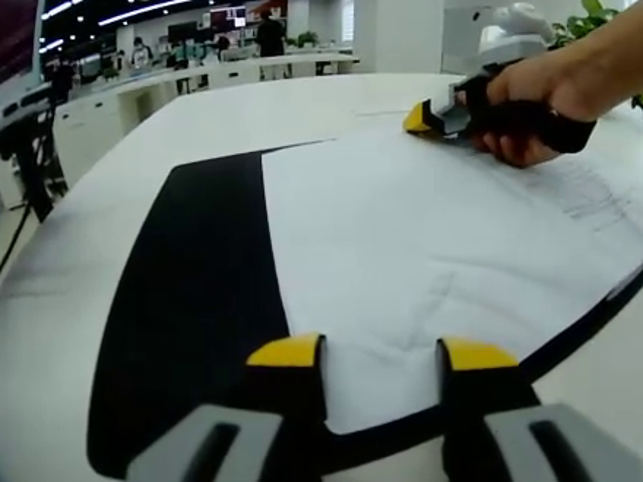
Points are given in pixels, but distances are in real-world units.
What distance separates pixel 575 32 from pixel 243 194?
961mm

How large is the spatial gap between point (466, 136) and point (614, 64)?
0.17 metres

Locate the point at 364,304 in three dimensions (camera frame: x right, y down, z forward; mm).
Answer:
(20, 31, 144)

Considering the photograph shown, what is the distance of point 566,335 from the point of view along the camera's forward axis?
10.8 centimetres

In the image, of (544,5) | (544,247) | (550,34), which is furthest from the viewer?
(544,5)

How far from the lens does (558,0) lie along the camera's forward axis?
1.40 metres

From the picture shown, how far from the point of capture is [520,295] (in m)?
0.13

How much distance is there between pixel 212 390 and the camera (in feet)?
0.38

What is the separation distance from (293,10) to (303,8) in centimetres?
24.8

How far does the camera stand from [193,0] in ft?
15.86

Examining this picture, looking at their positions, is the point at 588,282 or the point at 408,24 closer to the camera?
the point at 588,282

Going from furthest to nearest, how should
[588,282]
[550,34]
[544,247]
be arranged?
[550,34]
[544,247]
[588,282]

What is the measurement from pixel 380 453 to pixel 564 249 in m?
0.15

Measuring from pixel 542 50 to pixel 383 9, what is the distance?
270.5 centimetres

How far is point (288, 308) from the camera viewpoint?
0.15 metres

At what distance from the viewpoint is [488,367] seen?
0.265 ft

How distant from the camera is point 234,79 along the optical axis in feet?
6.44

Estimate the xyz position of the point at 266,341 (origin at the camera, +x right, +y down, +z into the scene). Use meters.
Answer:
(-0.026, 0.046, 0.135)

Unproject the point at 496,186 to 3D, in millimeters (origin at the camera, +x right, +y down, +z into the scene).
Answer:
(138, -42, 214)

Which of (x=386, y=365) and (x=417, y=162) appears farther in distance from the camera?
(x=417, y=162)

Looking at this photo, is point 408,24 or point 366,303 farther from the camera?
point 408,24

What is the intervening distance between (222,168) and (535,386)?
314mm

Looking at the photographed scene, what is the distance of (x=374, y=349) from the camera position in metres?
0.12
